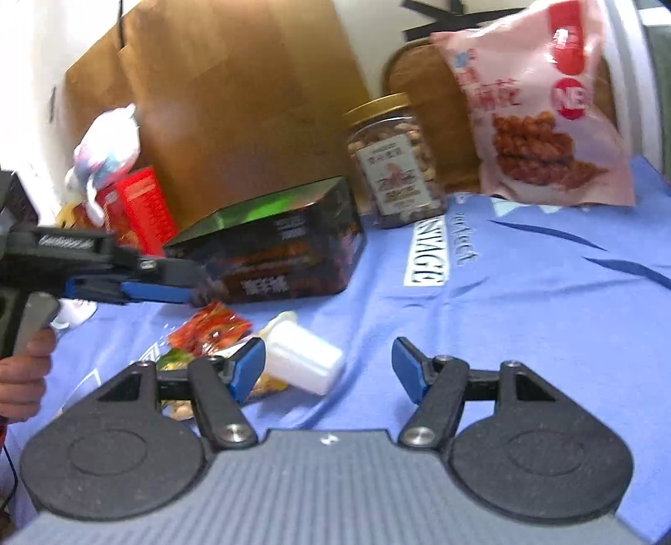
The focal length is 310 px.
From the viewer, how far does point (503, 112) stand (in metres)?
0.261

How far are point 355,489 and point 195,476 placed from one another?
2.7 centimetres

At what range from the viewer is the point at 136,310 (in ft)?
1.299

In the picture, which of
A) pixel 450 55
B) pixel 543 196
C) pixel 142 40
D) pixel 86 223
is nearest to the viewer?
pixel 543 196

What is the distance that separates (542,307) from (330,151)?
362mm

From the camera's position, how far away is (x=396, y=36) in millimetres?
330

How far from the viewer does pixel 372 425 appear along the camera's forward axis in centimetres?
15.1

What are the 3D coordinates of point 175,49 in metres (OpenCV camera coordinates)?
(-0.257, -0.371, 0.385)

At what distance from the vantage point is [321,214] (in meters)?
0.254

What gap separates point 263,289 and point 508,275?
219mm

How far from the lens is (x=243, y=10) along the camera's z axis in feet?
1.083

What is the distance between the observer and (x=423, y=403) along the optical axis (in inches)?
2.65

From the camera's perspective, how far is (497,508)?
0.108 feet

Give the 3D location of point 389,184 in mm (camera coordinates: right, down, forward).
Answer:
(71, -96, 345)

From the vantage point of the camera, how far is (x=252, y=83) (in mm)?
399

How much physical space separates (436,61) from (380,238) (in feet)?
0.824

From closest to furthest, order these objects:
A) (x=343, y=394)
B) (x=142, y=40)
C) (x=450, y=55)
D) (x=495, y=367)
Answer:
(x=495, y=367)
(x=343, y=394)
(x=450, y=55)
(x=142, y=40)

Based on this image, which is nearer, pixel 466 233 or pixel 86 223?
pixel 466 233

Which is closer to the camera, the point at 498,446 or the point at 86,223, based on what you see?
the point at 498,446

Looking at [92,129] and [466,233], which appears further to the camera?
[92,129]

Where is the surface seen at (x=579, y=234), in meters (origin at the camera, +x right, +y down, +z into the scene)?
(0.217, -0.029, 0.203)

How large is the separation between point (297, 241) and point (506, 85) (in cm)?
26.5

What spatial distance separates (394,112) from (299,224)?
18.3 centimetres
